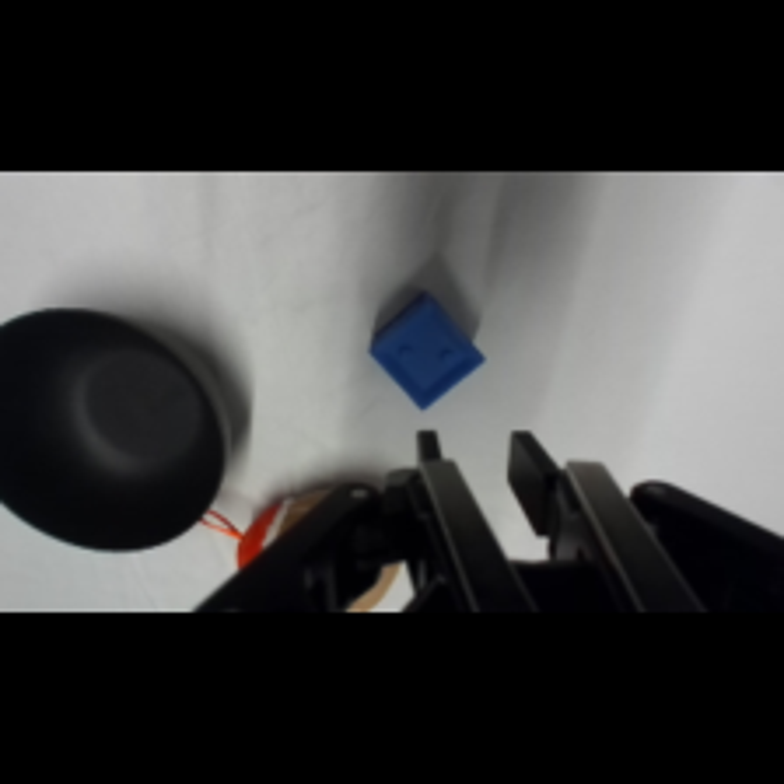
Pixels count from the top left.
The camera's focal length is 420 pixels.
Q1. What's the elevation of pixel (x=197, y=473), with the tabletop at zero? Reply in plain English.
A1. Pixel (x=197, y=473) is 1.8 cm above the tabletop.

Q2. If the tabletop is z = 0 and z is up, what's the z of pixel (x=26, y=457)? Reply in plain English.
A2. Pixel (x=26, y=457) is 3.7 cm above the tabletop.

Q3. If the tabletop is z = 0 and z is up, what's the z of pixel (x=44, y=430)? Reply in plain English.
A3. Measured up from the tabletop, pixel (x=44, y=430) is at 2.1 cm.

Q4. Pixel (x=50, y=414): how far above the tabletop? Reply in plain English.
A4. Relative to the tabletop, the height of pixel (x=50, y=414) is 1.7 cm.

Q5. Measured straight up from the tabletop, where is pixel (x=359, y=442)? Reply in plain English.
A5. Relative to the tabletop, the height of pixel (x=359, y=442) is 0.0 cm.

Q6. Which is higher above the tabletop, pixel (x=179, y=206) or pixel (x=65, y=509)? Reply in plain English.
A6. Of pixel (x=179, y=206) and pixel (x=65, y=509), pixel (x=65, y=509) is higher.

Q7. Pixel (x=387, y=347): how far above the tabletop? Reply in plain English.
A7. Relative to the tabletop, the height of pixel (x=387, y=347) is 5.0 cm.

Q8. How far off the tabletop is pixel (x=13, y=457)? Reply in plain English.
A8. Relative to the tabletop, the height of pixel (x=13, y=457) is 4.2 cm.

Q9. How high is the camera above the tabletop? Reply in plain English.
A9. The camera is 32.3 cm above the tabletop.

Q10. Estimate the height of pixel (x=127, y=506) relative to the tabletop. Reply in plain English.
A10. Relative to the tabletop, the height of pixel (x=127, y=506) is 2.8 cm.

